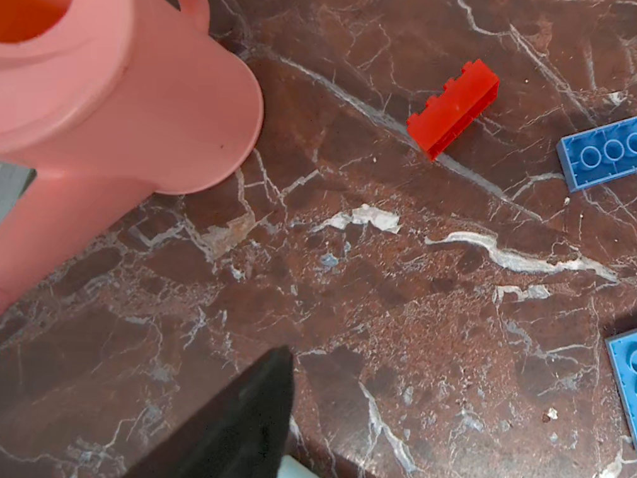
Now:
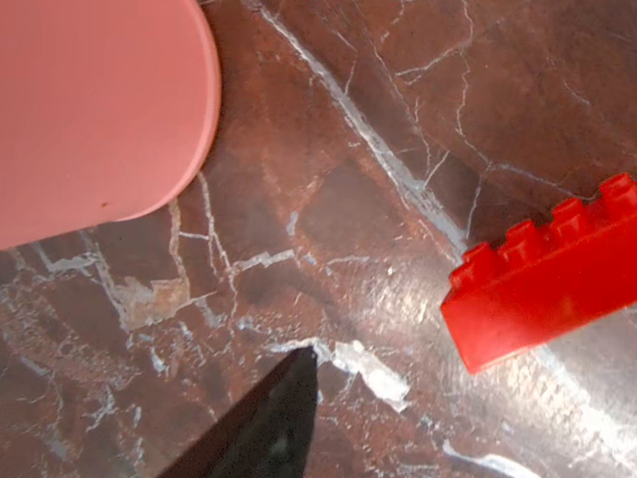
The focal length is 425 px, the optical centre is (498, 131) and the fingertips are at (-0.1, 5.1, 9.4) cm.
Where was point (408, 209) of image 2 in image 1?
[377, 126]
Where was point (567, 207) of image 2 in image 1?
[450, 81]
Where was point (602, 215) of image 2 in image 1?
[464, 76]
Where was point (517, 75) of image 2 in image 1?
[414, 51]
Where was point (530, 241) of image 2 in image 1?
[438, 98]
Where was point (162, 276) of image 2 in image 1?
[235, 216]
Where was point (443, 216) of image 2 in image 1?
[396, 123]
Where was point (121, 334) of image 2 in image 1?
[208, 265]
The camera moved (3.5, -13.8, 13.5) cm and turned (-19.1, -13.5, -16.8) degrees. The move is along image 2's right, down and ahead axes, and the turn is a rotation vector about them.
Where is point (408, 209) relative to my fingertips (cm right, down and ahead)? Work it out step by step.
Same point in image 1: (377, 126)
Lens distortion: small
With the camera's turn undone = (377, 126) rotated by (19.1, 13.5, 16.8) degrees = (503, -40)
Shift in y = -40 − 209 = -249 px
Pixels from centre = -40 − 131 = -171 px
Depth = (focal length × move down − pixels from centre × move ahead) / shift = (425 × (-13.8) − (-171) × 13.5) / (-249) = (-5865 − (-2308.5)) / (-249) = -3556.5 / (-249) = 14.3 cm
Right of the camera ≈ -3.0 cm
Down from the camera ≈ 2.4 cm
From the fingertips = (right, down, depth) − fingertips = (-3.0, 2.4, 14.3) − (-0.1, 5.1, 9.4) = (-2.9, -2.7, 4.9) cm
Between the fingers? no
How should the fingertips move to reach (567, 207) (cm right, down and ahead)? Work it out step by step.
Same point in image 1: (450, 81)
Lens distortion: small
With the camera's turn undone = (450, 81) rotated by (19.1, 13.5, 16.8) degrees = (591, -72)
Shift in y = -72 − 207 = -279 px
Pixels from centre = -72 − 131 = -203 px
Depth = (focal length × move down − pixels from centre × move ahead) / shift = (425 × (-13.8) − (-203) × 13.5) / (-279) = (-5865 − (-2740.5)) / (-279) = -3124.5 / (-279) = 11.2 cm
Right of the camera = (x − centre x) × depth / focal length = (567 − 498) × 11.2 / 425 = 1.8 cm
Down from the camera = (y − centre y) × depth / focal length = (207 − 131) × 11.2 / 425 = 2.0 cm
From the fingertips = (right, down, depth) − fingertips = (1.8, 2.0, 11.2) − (-0.1, 5.1, 9.4) = (1.9, -3.1, 1.8) cm
Between the fingers? no
